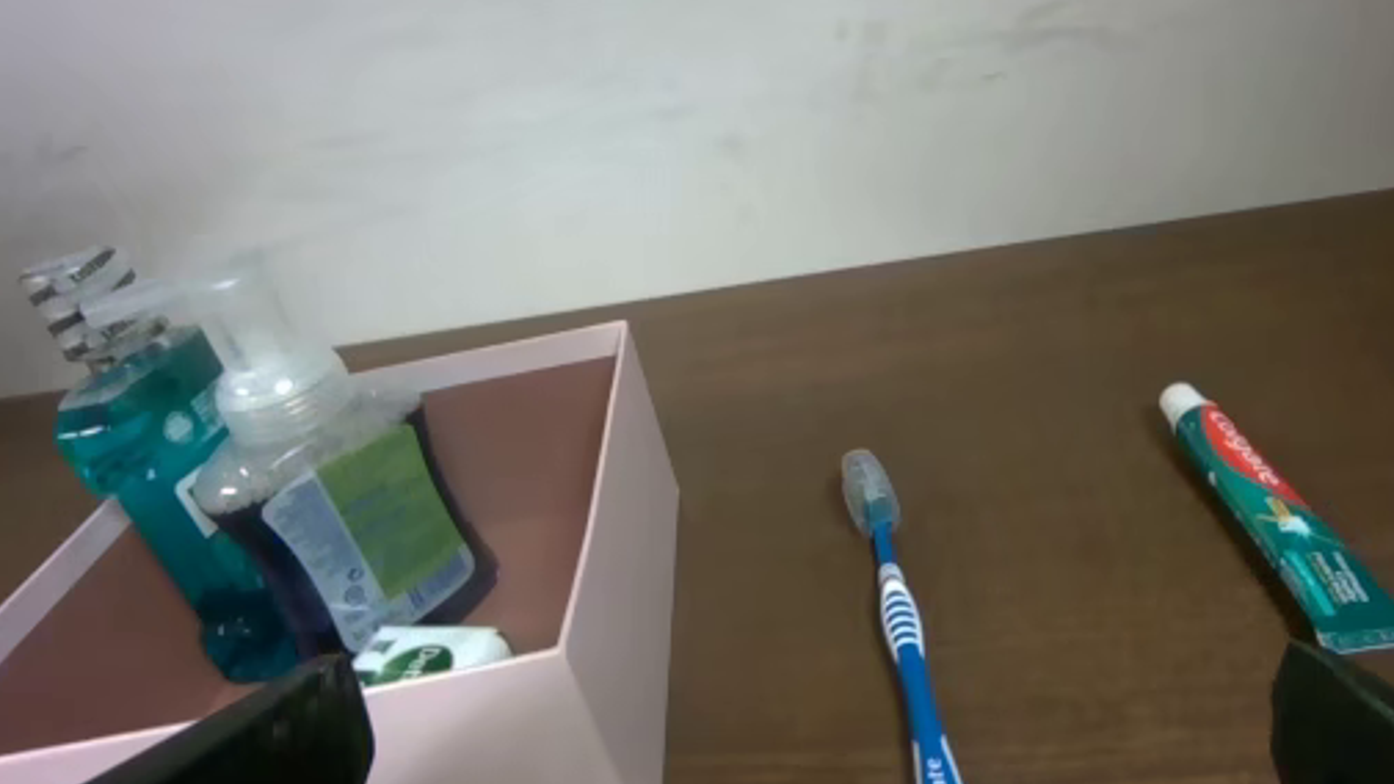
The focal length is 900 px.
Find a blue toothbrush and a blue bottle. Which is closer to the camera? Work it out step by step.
Blue toothbrush: pixel (868, 490), depth ≈ 37.3 cm
Blue bottle: pixel (136, 420), depth ≈ 31.1 cm
Comparison: 31.1 < 37.3
Answer: blue bottle
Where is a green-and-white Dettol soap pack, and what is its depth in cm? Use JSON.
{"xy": [412, 652], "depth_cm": 31.9}
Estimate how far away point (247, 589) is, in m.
0.34
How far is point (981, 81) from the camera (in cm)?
54.9
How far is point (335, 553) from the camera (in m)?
0.33
